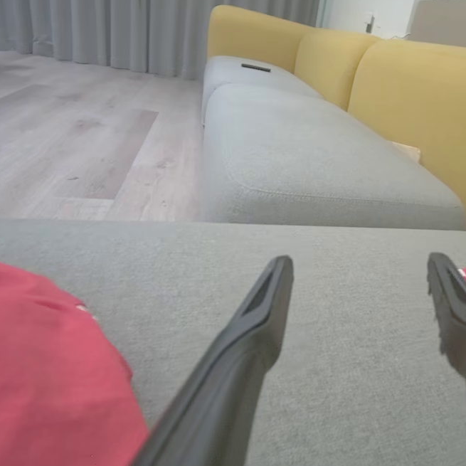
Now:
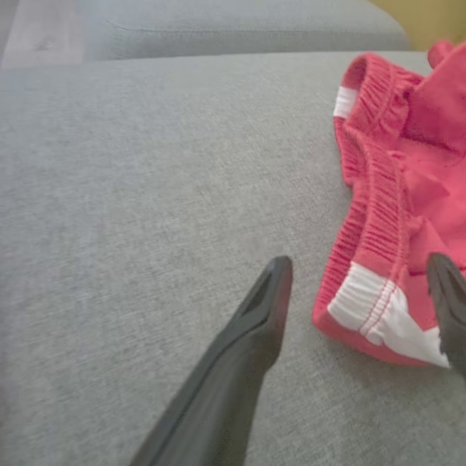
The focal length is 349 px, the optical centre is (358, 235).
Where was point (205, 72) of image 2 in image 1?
[313, 253]
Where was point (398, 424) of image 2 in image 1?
out of view
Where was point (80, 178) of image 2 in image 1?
hidden
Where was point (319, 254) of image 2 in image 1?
[397, 451]
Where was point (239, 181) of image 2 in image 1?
[339, 369]
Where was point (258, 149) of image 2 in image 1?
[353, 339]
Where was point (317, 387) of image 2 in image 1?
out of view
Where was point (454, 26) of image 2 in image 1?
out of view
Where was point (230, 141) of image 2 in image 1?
[333, 328]
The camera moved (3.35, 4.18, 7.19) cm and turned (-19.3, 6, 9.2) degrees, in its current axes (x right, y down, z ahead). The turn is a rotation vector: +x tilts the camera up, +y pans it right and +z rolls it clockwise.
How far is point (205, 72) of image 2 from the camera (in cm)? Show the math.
Same point in image 1: (313, 253)
Lens distortion: small
Corrected for the turn = (313, 253) rotated by (19.3, -6, -9.2) degrees = (266, 143)
Shift in y = 143 - 72 = 71 px
Pixels from centre = 143 - 235 = -92 px
Depth = (focal length * move down - pixels from centre * move ahead) / shift = (349 * 4.18 - (-92) * 7.19) / 71 = (1458.82 - (-661.48)) / 71 = 2120.3 / 71 = 29.9 cm
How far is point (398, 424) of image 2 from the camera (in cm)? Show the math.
Same point in image 1: out of view, so can't triangulate
Depth: about 13.0 cm
